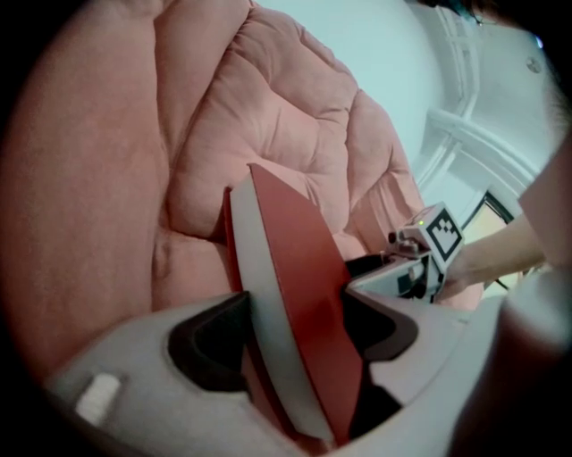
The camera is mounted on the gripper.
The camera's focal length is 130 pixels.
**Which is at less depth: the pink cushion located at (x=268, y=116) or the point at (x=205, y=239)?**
the point at (x=205, y=239)

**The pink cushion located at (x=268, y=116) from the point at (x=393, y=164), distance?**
~31.9 cm

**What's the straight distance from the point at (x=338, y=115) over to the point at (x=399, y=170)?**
~20.5 cm

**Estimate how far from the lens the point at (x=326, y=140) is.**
~26.5 cm

